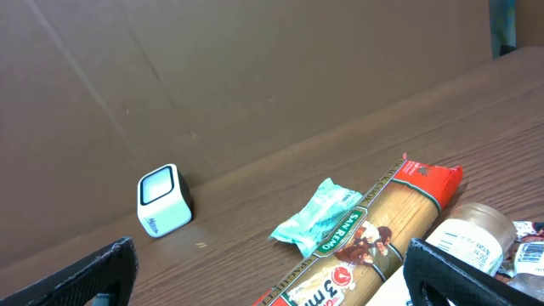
Q1. Is the red spaghetti pack still farther away than 0.06m along the line the tool tip is pointing? (yes/no)
A1. Yes

Q2. Distance of the white bottle from the lens?
A2. 0.229m

Q3. In the left-right direction, how far is the teal packet from the fingers?
A3. Right: 0.066m

Q4. Would moving the gripper 0.09m in its pointing direction leave it still before the teal packet? (yes/no)
A4. Yes

